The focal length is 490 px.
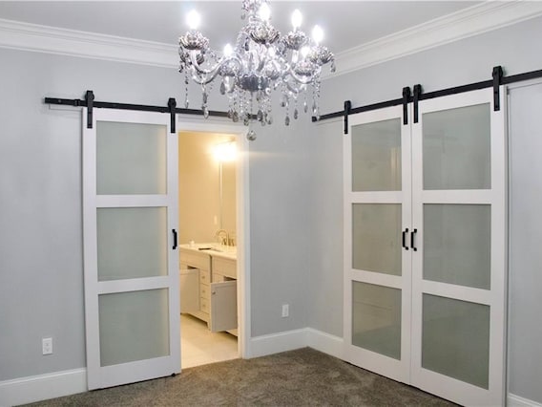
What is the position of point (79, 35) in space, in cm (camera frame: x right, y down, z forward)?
(-141, -124, 358)

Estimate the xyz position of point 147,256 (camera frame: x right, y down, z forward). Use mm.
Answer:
(-990, 424, 3887)

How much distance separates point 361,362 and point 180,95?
2686 mm

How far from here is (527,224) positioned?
298cm

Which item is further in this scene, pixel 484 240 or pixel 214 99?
pixel 214 99

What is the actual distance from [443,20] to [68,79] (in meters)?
2.73

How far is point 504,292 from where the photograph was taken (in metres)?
3.06

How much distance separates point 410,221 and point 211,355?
220 centimetres

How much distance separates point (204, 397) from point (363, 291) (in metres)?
1.52

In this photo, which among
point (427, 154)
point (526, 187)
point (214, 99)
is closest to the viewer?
point (526, 187)

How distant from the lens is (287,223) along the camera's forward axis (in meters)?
4.57

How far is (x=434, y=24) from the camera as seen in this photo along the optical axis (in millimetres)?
3412

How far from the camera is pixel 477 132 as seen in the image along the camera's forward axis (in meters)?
3.23

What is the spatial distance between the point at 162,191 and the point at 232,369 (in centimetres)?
159

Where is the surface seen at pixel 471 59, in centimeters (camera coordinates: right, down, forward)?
(136, -97, 327)

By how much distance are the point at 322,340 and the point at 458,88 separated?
8.25 feet

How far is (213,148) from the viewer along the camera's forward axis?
6138mm

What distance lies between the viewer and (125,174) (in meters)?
3.79

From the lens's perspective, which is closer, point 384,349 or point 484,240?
point 484,240

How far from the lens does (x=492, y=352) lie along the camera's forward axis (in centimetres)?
312

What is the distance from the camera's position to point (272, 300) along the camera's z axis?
4.49 metres

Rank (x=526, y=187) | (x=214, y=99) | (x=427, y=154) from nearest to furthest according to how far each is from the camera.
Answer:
1. (x=526, y=187)
2. (x=427, y=154)
3. (x=214, y=99)
